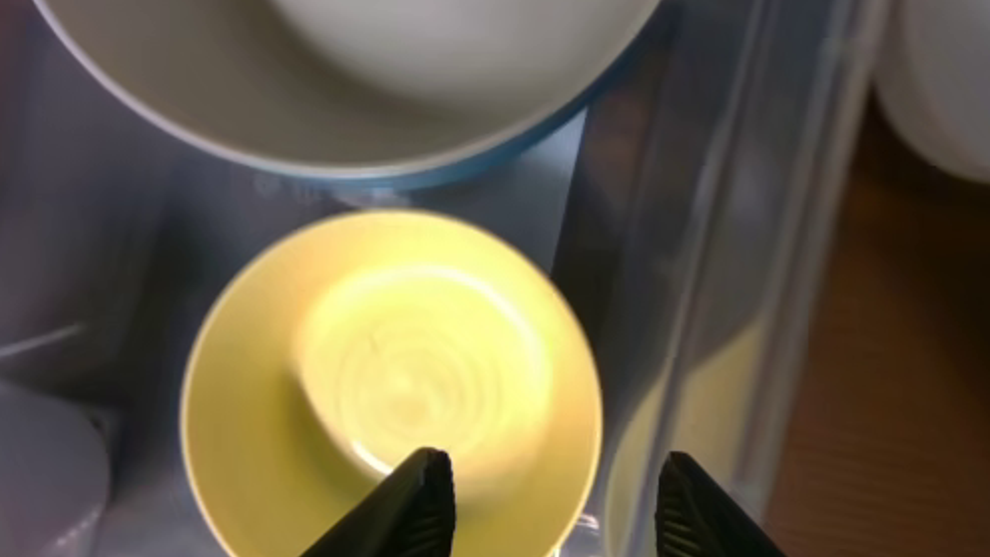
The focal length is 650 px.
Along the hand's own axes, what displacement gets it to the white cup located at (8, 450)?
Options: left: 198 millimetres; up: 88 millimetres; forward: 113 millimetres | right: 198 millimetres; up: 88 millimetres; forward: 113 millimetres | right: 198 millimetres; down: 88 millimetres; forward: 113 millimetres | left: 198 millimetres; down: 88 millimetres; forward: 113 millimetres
left: 198 millimetres; down: 88 millimetres; forward: 113 millimetres
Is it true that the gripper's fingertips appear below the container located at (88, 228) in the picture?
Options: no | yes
yes
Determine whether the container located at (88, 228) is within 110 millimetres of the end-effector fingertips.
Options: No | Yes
No
